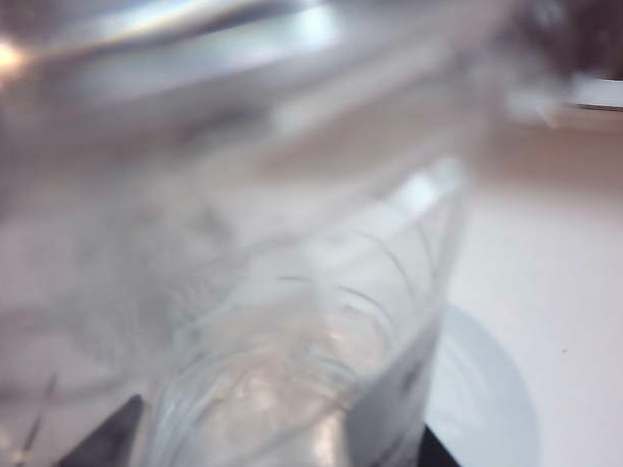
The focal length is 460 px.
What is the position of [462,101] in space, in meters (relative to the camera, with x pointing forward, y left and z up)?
(0.256, -0.084, 0.073)

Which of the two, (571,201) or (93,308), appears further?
(571,201)

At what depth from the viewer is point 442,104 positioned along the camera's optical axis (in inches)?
10.03

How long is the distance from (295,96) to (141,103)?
3.39 inches

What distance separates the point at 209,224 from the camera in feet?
0.665

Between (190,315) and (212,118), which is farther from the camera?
(212,118)

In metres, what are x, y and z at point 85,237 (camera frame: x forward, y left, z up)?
(0.200, 0.097, -0.002)

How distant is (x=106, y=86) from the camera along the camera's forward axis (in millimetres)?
266

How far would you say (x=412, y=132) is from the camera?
0.242m

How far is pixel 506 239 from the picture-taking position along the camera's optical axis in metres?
0.182

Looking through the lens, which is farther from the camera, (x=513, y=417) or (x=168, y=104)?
(x=168, y=104)

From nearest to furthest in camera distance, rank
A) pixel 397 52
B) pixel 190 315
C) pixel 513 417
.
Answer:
pixel 513 417 → pixel 190 315 → pixel 397 52

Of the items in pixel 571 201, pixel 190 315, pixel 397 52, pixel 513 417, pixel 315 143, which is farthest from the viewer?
pixel 397 52

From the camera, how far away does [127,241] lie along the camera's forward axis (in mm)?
198

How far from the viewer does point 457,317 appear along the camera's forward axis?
153 millimetres

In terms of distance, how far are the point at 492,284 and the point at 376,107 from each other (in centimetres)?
13.0

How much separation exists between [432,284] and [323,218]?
5.7 centimetres

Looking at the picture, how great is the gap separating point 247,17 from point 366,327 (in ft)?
0.734

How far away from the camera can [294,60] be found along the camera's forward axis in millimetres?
277

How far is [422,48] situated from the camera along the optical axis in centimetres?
27.9

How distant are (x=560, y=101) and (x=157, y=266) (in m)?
0.238

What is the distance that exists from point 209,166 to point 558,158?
0.171 m

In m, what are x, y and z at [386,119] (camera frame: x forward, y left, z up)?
(0.249, -0.041, 0.062)
